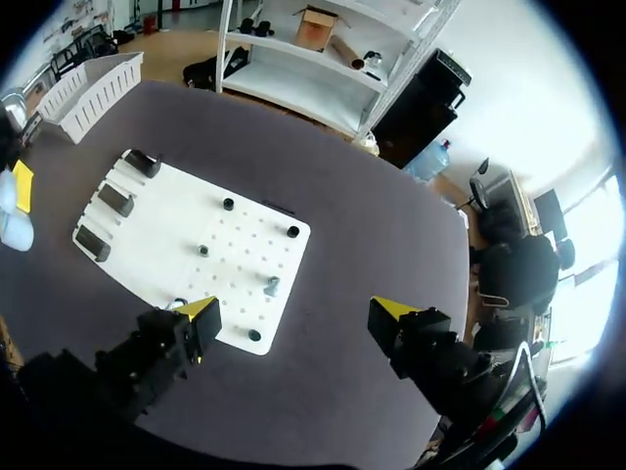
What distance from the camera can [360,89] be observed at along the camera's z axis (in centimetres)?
140.5

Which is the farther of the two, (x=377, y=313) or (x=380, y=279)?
(x=380, y=279)

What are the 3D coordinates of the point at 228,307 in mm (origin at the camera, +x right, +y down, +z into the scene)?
(-73, 81, 190)

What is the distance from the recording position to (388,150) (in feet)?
4.75

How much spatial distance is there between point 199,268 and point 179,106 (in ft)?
0.96

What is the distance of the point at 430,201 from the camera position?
36.1cm

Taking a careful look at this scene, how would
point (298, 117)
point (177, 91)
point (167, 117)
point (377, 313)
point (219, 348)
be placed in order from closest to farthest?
point (377, 313), point (219, 348), point (167, 117), point (177, 91), point (298, 117)

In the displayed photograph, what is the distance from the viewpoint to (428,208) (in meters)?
0.35

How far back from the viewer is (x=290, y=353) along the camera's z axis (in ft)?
0.64

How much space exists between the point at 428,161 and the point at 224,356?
5.607 ft

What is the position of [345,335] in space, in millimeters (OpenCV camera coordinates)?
(54, 128, 219)

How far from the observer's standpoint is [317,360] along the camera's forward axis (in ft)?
0.65

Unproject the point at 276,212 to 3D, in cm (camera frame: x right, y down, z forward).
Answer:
(-2.9, -1.8, 24.4)

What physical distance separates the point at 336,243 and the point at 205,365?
0.702 feet

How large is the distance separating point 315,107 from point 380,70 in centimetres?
56.4

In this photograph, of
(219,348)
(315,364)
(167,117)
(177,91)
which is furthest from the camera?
(177,91)

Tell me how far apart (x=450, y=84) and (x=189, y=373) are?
5.542ft

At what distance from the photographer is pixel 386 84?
3.115 feet

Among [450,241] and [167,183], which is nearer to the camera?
[167,183]

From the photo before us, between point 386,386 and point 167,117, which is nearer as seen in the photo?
point 386,386

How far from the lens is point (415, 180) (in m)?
0.37

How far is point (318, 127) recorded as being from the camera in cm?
33.5

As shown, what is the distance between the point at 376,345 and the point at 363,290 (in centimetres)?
7.8
